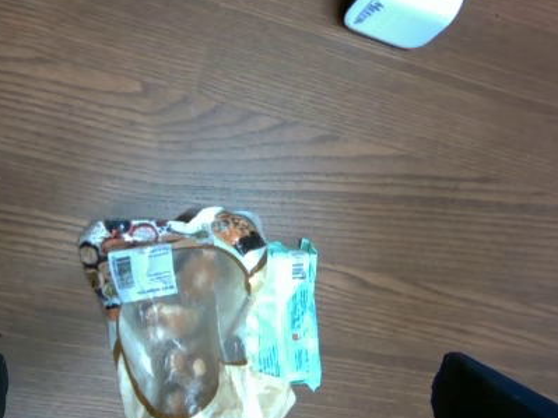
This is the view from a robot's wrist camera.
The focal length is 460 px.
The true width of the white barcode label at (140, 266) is 4.6 centimetres.
